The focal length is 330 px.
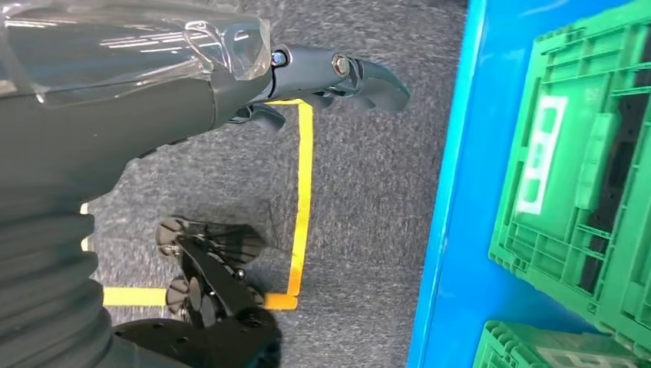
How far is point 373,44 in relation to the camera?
53.0cm

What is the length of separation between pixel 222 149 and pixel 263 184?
0.085 meters

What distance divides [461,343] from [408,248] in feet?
0.670

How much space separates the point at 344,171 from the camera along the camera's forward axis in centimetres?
55.5

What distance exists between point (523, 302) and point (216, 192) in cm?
46.1

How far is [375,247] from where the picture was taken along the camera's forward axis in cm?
58.7

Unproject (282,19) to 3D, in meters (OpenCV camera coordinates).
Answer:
(-0.067, -0.254, 0.498)

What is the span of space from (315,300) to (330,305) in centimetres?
2.9

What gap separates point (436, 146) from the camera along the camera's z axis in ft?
1.881

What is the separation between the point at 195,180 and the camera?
524mm

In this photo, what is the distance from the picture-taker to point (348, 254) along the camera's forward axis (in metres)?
0.581

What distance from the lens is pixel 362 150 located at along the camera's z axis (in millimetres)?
554

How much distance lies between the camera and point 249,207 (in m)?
0.543

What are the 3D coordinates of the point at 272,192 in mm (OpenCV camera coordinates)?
(-89, 9, 544)

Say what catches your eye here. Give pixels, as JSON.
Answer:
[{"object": "blue shelf", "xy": [460, 229]}]
